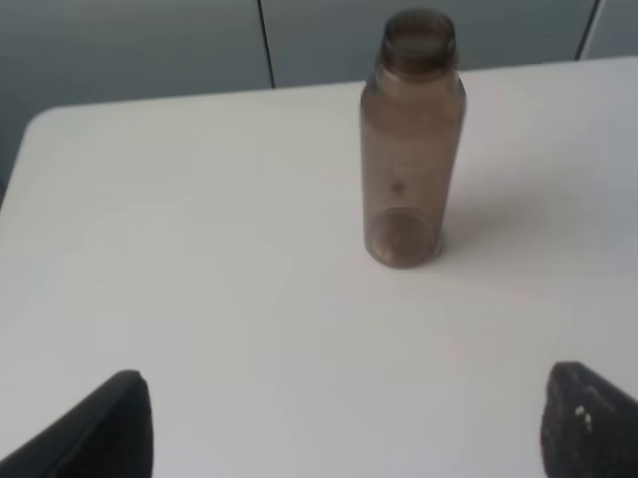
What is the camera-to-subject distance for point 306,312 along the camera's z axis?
417 millimetres

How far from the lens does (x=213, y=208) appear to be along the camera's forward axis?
474 mm

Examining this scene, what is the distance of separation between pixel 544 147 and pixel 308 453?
30.3 centimetres

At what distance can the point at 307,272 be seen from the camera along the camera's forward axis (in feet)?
1.430

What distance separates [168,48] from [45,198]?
0.310m

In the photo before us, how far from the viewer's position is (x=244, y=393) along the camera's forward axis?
0.386 metres

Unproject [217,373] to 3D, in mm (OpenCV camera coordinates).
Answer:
(-65, 90, 395)

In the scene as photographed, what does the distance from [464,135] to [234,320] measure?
24.1 cm

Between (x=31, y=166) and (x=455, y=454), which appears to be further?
(x=31, y=166)

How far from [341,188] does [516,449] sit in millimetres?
225

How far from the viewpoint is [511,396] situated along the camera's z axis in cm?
37.7

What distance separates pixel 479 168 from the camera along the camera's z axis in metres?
0.481

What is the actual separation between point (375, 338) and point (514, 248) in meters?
0.124

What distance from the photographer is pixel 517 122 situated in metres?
0.507

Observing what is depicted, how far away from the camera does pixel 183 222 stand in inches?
18.40

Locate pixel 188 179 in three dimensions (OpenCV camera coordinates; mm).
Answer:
(-105, -45, 493)

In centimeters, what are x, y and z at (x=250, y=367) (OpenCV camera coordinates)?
(-4.4, 8.7, 39.6)

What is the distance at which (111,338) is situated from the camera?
0.414m

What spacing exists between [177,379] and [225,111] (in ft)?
0.816

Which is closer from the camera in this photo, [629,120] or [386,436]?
[386,436]
